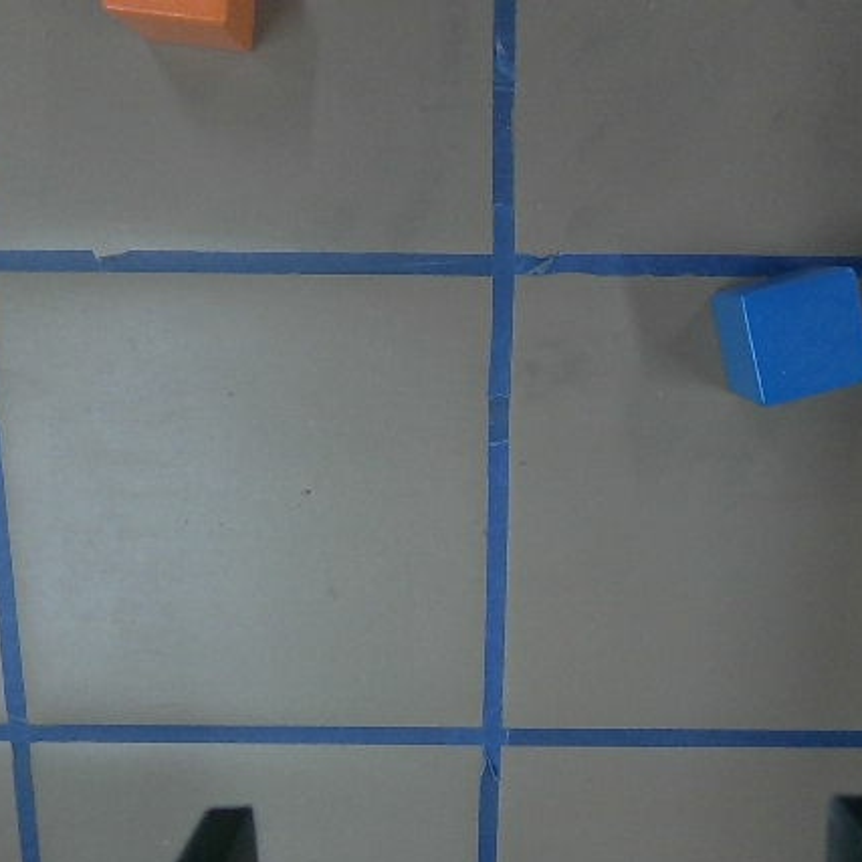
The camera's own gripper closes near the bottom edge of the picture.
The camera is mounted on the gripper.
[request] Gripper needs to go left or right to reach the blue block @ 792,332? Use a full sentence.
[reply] To grasp the blue block @ 792,332, the jaws have to slide right.
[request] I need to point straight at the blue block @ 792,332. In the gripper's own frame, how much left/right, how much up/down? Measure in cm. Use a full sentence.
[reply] Aligning the claw with the blue block @ 792,332 in the gripper's frame takes 12.4cm right and 9.5cm up.
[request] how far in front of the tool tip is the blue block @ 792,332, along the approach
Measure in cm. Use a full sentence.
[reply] The forward offset of the blue block @ 792,332 from the gripper's fingertips along the gripper's axis is 24.8cm.
